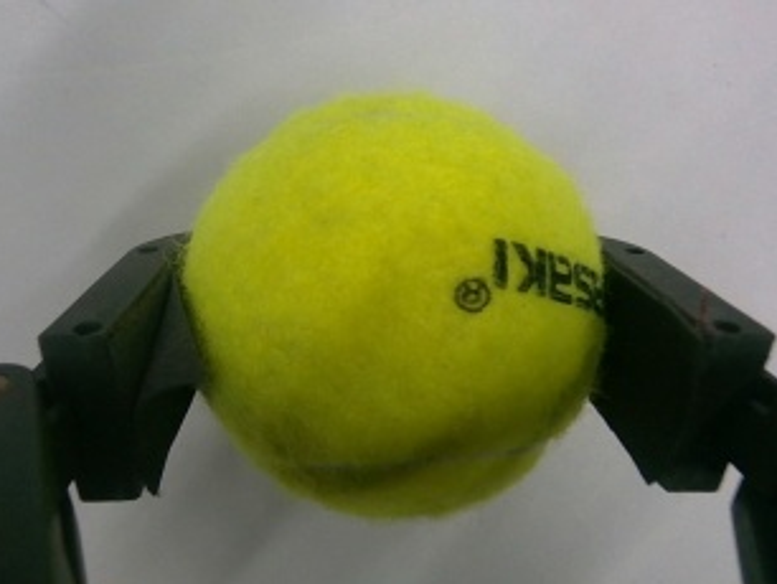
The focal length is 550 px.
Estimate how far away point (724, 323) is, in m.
0.078
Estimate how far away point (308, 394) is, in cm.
7.9
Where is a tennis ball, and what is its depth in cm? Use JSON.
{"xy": [392, 280], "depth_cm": 7.7}
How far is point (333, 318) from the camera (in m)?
0.077
